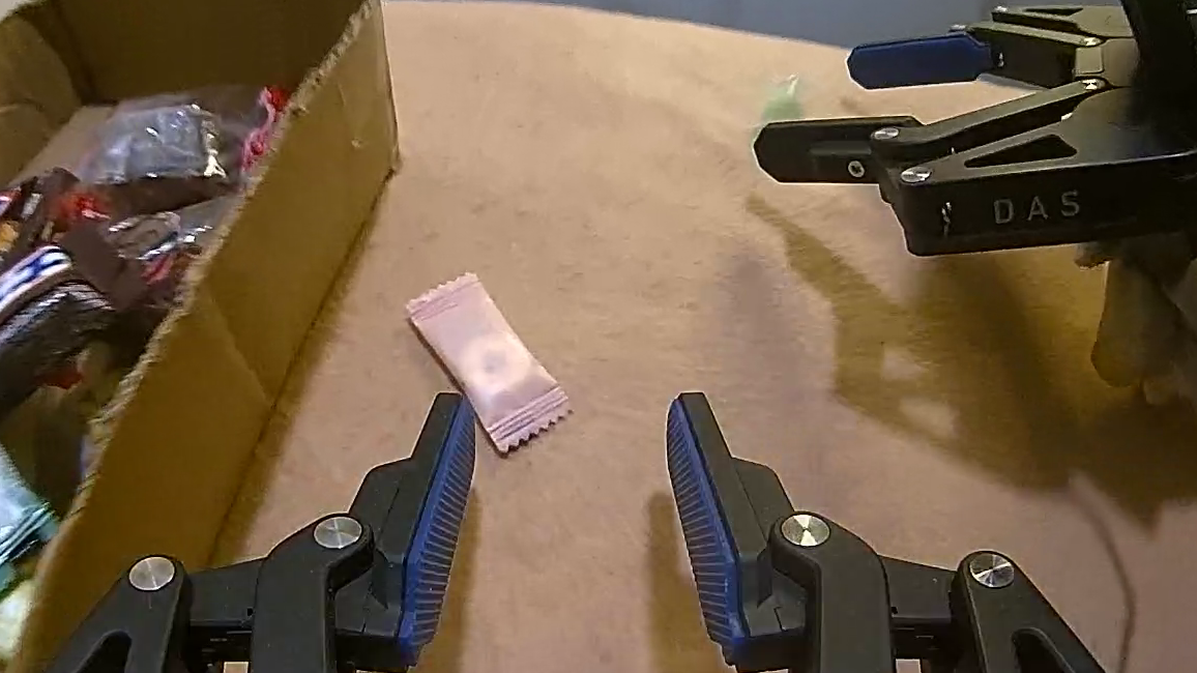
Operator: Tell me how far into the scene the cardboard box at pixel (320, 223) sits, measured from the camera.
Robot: 6.0 in
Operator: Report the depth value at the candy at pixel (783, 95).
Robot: 8.9 in
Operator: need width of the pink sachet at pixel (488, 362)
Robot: 0.8 in
